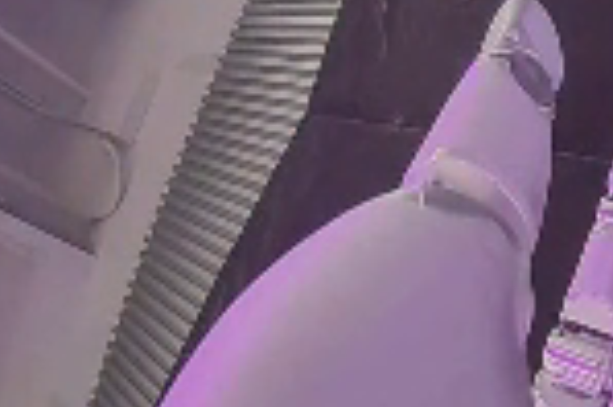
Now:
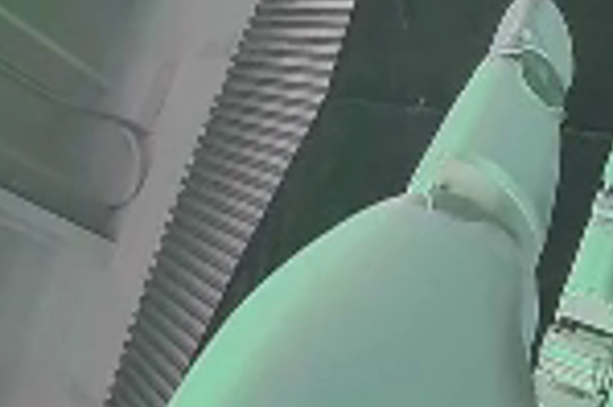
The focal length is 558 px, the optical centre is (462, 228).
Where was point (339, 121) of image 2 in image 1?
[318, 138]
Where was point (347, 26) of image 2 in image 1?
[327, 43]
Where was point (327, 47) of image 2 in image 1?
[307, 63]
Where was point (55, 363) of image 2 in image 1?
[34, 377]
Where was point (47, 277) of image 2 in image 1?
[27, 290]
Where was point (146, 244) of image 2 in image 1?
[125, 259]
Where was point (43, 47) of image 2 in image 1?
[25, 58]
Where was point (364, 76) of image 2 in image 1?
[343, 93]
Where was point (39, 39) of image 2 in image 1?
[21, 49]
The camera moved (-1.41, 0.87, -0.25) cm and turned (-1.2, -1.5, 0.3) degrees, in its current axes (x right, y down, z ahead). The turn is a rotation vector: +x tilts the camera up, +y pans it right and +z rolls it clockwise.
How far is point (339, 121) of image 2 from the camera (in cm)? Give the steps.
In image 1: (318, 138)
Lens distortion: too large to triangulate
Estimated depth ~ 116.1 cm
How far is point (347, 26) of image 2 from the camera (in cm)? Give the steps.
In image 1: (327, 43)
Lens distortion: too large to triangulate
Estimated depth ~ 126.2 cm
